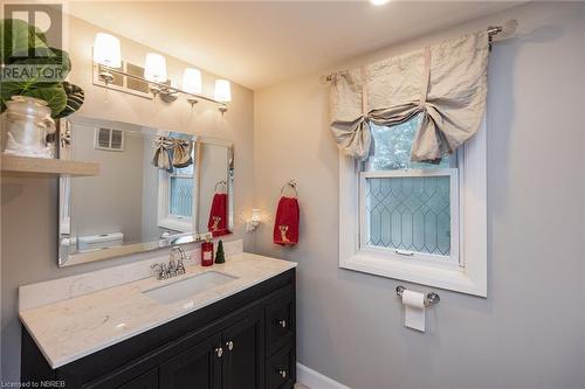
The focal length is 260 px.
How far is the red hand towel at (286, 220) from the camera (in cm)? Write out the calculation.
Opposite edges: (287, 196), (285, 245)
Real size ≈ 37.4 cm
Size in pixels = √((287 − 285)² + (245 − 196)²) = 49 px
Depth = focal length × real size ÷ size in pixels = 260 × 37.4 ÷ 49 = 198.4 cm
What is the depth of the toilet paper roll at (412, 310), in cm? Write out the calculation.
Opposite edges: (412, 290), (415, 330)
Real size ≈ 22.9 cm
Size in pixels = √((415 − 412)² + (330 − 290)²) = 40 px
Depth = focal length × real size ÷ size in pixels = 260 × 22.9 ÷ 40 = 148.8 cm
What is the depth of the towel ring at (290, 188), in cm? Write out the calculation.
Opposite edges: (289, 180), (289, 197)
Real size ≈ 13.6 cm
Size in pixels = 197 − 180 = 17 px
Depth = focal length × real size ÷ size in pixels = 260 × 13.6 ÷ 17 = 208.0 cm
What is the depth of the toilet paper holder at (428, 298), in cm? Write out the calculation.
Opposite edges: (395, 291), (440, 300)
Real size ≈ 25.9 cm
Size in pixels = √((440 − 395)² + (300 − 291)²) = 46 px
Depth = focal length × real size ÷ size in pixels = 260 × 25.9 ÷ 46 = 146.4 cm
